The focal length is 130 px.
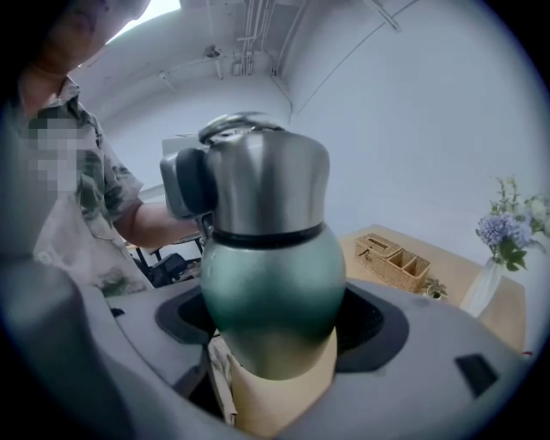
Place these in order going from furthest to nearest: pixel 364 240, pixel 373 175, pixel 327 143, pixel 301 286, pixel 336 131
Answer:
pixel 327 143, pixel 336 131, pixel 373 175, pixel 364 240, pixel 301 286

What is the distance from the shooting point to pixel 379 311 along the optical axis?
0.053m

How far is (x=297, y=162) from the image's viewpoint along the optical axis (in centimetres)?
6.3

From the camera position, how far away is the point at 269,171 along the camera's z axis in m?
0.060

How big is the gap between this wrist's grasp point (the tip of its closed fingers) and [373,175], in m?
1.126

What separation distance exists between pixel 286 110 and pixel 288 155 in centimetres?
245.4

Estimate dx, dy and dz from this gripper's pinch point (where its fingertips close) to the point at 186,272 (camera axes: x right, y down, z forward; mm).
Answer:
(-1545, 948, 1779)

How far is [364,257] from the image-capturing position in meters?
0.486

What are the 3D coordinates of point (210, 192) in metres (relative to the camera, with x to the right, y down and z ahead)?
(-0.037, -0.013, 0.069)

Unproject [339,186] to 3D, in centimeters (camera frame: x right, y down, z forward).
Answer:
(68.3, -30.1, 128.6)

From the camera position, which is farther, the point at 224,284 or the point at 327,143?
the point at 327,143

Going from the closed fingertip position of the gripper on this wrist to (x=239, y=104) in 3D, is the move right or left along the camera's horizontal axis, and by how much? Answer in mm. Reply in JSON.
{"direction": "left", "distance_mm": 571}

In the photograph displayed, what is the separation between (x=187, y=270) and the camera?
6.475 feet

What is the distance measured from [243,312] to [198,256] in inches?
106.62

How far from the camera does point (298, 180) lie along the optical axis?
65 mm

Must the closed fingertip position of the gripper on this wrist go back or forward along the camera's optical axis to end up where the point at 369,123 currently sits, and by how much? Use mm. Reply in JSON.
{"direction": "forward", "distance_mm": 615}

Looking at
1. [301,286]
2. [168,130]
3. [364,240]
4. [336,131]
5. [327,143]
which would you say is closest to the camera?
[301,286]

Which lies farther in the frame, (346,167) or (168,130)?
(168,130)

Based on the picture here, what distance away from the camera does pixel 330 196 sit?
1496 mm

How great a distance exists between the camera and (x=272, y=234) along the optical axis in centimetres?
6.7

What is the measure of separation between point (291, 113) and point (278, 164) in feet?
8.043

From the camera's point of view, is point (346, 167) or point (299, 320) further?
point (346, 167)

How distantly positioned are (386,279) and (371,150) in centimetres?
90.3

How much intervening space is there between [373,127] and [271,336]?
1.200m

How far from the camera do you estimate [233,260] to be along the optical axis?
0.066 m

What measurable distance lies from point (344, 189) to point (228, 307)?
1410 mm

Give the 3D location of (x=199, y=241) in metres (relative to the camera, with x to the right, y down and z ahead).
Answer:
(-1.114, 0.381, 1.736)
